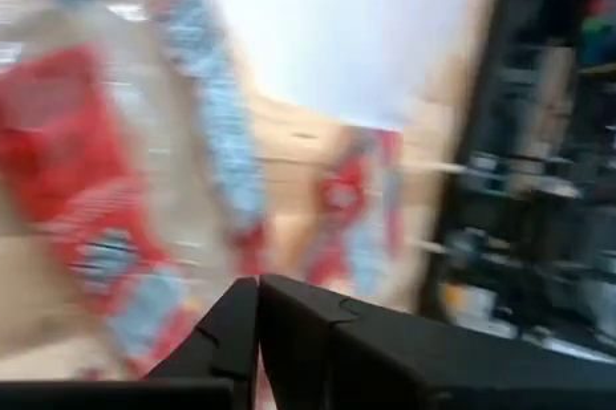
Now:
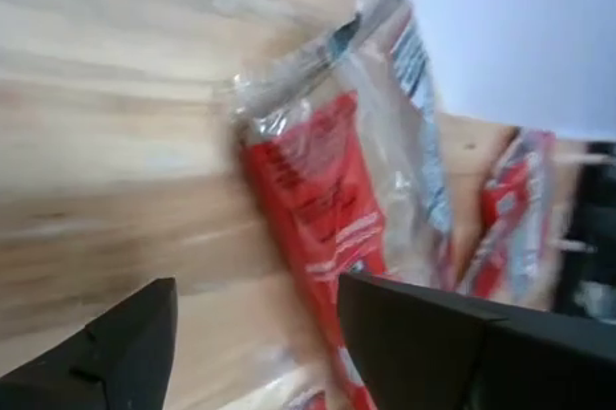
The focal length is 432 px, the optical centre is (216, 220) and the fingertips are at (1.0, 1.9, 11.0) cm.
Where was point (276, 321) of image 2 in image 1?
[34, 290]
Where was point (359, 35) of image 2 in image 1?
out of view
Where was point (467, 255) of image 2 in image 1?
[297, 239]
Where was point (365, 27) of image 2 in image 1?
out of view
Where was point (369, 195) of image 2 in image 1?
[124, 158]
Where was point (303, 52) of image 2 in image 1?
out of view
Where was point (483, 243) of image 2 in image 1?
[318, 232]
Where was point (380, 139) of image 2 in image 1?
[142, 102]
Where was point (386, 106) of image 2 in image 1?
[151, 68]
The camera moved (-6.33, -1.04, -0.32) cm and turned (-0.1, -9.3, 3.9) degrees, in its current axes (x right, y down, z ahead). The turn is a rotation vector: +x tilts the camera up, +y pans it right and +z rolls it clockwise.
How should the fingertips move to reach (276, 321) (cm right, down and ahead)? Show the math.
Same point in image 1: (34, 290)
Lens distortion: small
With the camera's turn undone = (34, 290) rotated by (0.1, 9.3, -3.9) degrees = (117, 295)
Shift in x = 117 - 276 = -159 px
Pixels from centre = 117 - 216 = -99 px
Depth = (focal length × move right - pixels from centre × move ahead) / shift = (432 × (-6.33) - (-99) × (-0.32)) / (-159) = (-2734.56 - 31.68) / (-159) = -2766.24 / (-159) = 17.4 cm
Right of the camera = (x - centre x) × depth / focal length = (276 - 216) × 17.4 / 432 = 2.4 cm
Down from the camera = (y - centre y) × depth / focal length = (321 - 220) × 17.4 / 432 = 4.1 cm
Offset = (right, down, depth) - fingertips = (2.4, 4.1, 17.4) - (1.0, 1.9, 11.0) = (1.4, 2.2, 6.4) cm
Would closing now pinch that exact spot? no
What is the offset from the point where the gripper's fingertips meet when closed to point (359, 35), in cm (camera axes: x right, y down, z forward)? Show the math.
Same point in image 1: out of view, so can't triangulate
Depth by eye ≈ 14.5 cm
Right of the camera = (x - centre x) × depth / focal length = (359 - 216) × 14.5 / 432 = 4.8 cm
Down from the camera = (y - centre y) × depth / focal length = (35 - 220) × 14.5 / 432 = -6.2 cm
Offset = (right, down, depth) - fingertips = (4.8, -6.2, 14.5) - (1.0, 1.9, 11.0) = (3.8, -8.1, 3.5) cm
Would closing now pinch that exact spot? no
